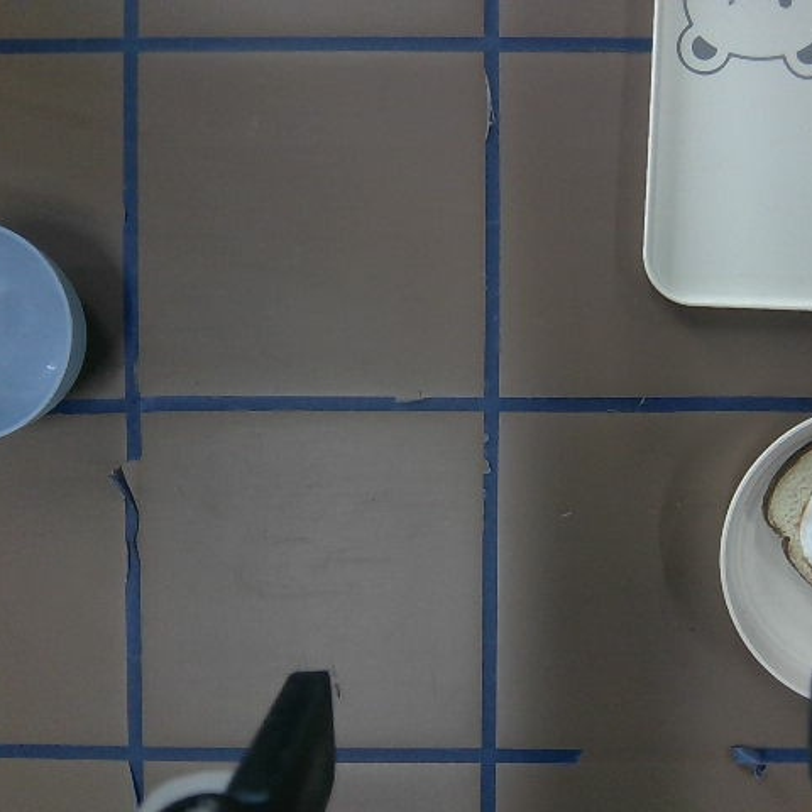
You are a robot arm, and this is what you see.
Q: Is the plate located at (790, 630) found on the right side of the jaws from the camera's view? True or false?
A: True
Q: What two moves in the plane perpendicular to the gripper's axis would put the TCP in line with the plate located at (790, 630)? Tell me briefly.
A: Move the gripper 6.9 inches right and 5.1 inches down.
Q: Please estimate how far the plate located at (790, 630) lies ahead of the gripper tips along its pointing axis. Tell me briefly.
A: 13.8 inches.
